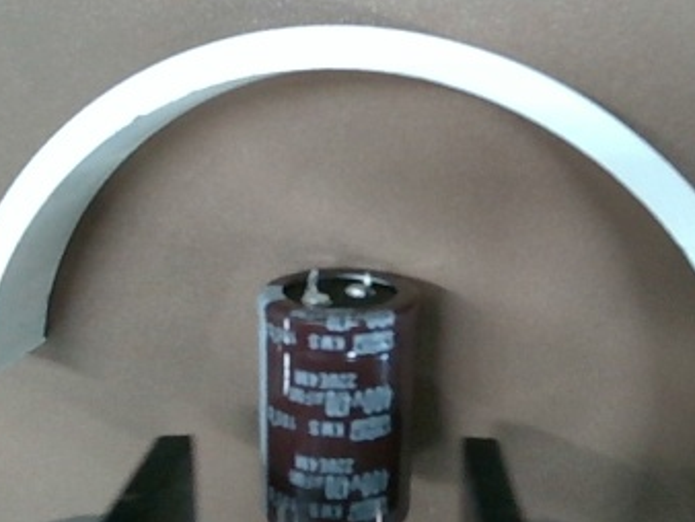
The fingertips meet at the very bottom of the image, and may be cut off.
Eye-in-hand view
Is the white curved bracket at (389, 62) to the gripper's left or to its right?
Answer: Right, judging by the image.
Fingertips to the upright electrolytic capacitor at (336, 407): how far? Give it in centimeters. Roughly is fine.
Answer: Roughly 4 centimeters.
